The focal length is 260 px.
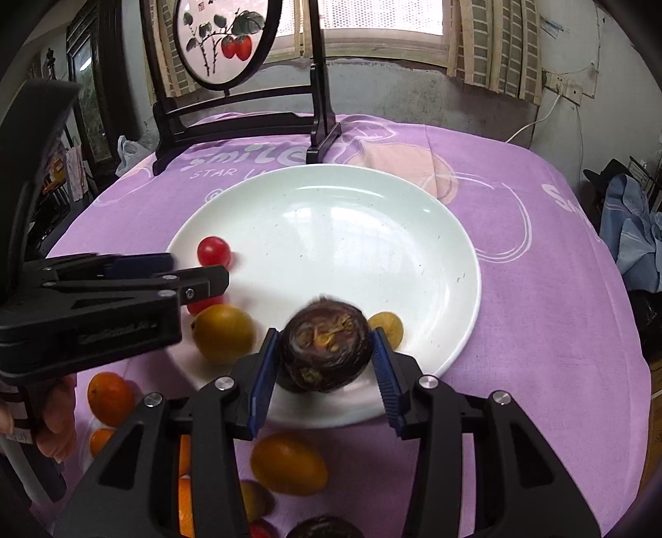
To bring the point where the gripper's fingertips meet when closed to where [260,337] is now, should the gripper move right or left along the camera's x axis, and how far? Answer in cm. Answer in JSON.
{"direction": "left", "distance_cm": 4.8}

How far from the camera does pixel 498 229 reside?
0.219 metres

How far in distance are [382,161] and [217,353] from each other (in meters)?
0.296

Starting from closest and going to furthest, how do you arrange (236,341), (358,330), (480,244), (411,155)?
(358,330)
(236,341)
(480,244)
(411,155)

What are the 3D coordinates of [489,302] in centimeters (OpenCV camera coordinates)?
(12.7, 2.5, 17.1)

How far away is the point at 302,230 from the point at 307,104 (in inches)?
35.47

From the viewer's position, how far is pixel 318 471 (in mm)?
97

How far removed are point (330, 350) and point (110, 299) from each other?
0.286ft

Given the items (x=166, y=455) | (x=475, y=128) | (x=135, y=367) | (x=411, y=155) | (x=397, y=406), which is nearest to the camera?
(x=166, y=455)

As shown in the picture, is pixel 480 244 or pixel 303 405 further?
pixel 480 244

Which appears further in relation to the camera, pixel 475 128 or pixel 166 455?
pixel 475 128

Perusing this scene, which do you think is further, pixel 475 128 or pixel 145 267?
pixel 475 128

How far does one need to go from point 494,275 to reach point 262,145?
15.59 inches

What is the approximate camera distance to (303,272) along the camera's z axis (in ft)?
0.679

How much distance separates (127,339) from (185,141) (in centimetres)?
51.4

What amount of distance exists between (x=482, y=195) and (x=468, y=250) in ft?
0.417

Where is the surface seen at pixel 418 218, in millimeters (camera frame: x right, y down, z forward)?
(86, -49, 227)

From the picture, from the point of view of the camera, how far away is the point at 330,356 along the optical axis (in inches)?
3.92

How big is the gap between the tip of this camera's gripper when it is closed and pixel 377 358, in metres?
0.035

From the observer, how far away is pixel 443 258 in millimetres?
198

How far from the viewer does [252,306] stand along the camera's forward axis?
0.616 feet

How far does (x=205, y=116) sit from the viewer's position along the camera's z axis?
98.4cm

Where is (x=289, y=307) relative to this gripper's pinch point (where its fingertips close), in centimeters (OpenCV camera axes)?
(-3.0, -0.9, 5.6)

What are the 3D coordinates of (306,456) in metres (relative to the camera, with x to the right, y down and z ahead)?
(-0.011, 0.090, 0.099)

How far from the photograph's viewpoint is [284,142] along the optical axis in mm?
396

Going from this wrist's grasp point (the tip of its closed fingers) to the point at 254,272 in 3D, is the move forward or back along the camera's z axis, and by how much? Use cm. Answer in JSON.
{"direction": "forward", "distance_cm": 8.0}

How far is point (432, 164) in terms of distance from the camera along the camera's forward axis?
0.293 m
